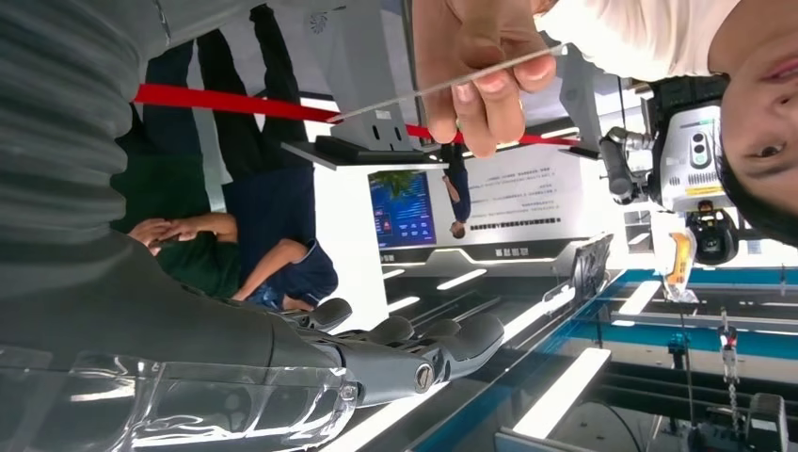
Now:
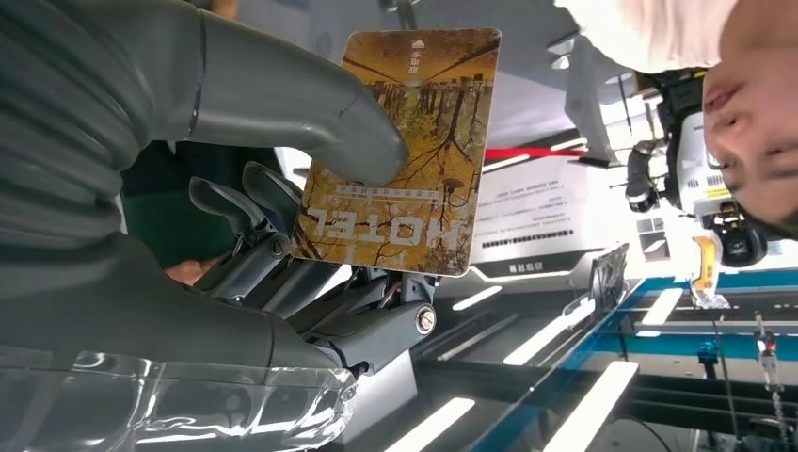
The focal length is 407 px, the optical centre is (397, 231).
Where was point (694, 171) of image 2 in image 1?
[676, 169]
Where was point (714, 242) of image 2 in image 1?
[689, 239]
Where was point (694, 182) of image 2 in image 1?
[675, 179]
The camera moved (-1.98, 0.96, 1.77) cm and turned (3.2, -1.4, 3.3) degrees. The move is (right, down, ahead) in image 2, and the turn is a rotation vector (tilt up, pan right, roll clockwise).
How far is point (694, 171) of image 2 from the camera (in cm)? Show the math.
In image 1: (676, 169)
Lens distortion: small
With the camera's turn undone = (676, 169) rotated by (-3.2, 1.4, -3.3) degrees = (685, 175)
Disparity in x = 685 - 694 = -9 px, too small to triangulate
Depth ~ 150.5 cm
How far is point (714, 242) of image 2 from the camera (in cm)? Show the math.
In image 1: (689, 239)
Lens distortion: small
With the camera's turn undone = (689, 239) rotated by (-3.2, 1.4, -3.3) degrees = (705, 245)
Disparity in x = 705 - 714 = -9 px, too small to triangulate
Depth ~ 147.1 cm
